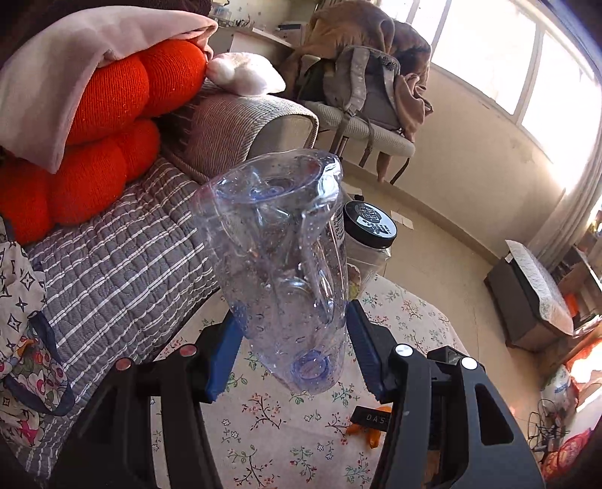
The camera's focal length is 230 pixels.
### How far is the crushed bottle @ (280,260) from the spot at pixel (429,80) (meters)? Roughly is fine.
1.80

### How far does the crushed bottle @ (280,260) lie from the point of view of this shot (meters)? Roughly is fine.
0.08

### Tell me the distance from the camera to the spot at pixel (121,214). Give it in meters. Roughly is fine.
0.23

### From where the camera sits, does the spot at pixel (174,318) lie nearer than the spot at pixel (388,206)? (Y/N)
Y

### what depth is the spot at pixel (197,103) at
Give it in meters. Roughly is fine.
0.27

